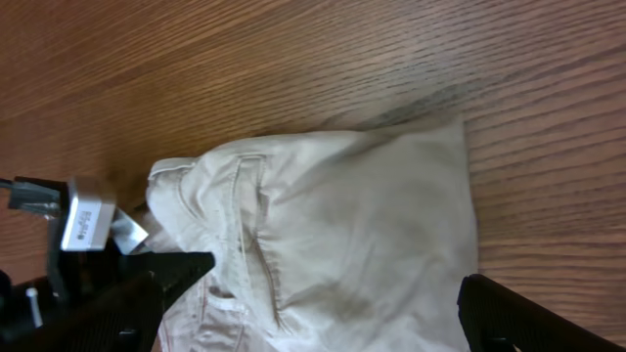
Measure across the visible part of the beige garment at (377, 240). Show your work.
Physical span: about 23.2 cm
Endpoints: (204, 251), (474, 234)
Span in pixels = sqrt((474 - 204)^2 + (251 - 234)^2) = 271 px
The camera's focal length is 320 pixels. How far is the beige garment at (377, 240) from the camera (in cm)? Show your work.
Depth = focal length * physical span / span in pixels = 320 * 23.2 / 271 = 27.4 cm
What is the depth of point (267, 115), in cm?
27.7
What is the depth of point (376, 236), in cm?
24.6
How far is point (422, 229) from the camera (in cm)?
24.0
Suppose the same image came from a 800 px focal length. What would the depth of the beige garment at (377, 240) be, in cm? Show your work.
Depth = focal length * physical span / span in pixels = 800 * 23.2 / 271 = 68.5 cm
